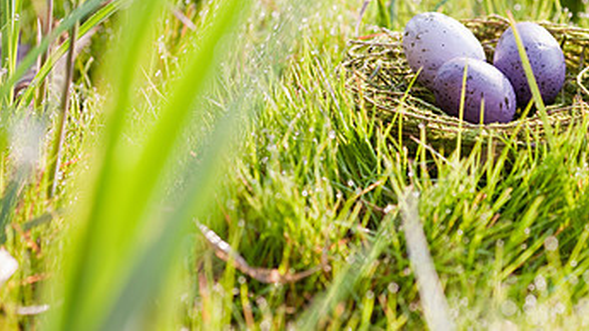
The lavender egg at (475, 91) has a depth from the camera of 42.5 cm.
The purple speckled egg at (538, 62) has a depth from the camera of 43.9 cm.
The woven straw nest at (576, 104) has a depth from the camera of 42.1 cm.
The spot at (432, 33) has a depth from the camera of 44.1 cm.
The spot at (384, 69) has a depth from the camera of 46.2 cm.
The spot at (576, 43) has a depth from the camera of 47.7 cm.
